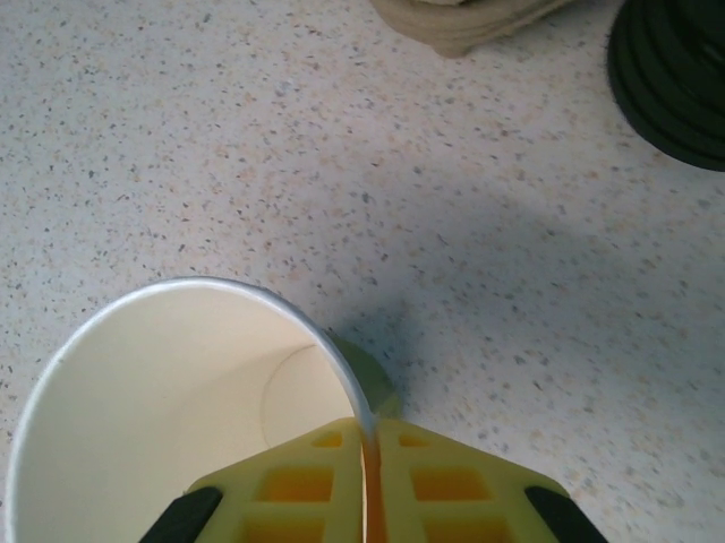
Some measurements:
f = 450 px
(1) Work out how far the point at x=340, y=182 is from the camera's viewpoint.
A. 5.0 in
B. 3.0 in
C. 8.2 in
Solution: C
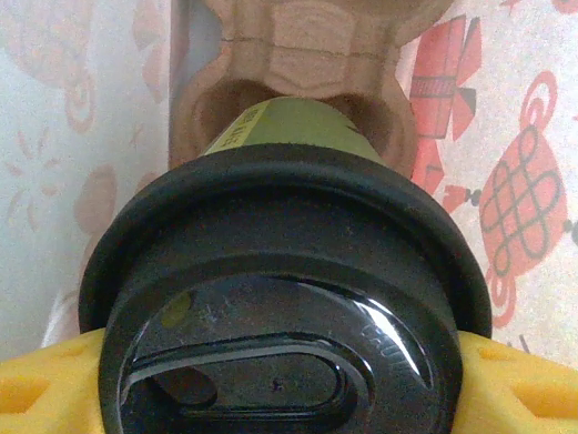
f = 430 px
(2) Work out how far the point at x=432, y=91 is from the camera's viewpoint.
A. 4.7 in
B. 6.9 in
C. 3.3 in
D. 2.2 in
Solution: B
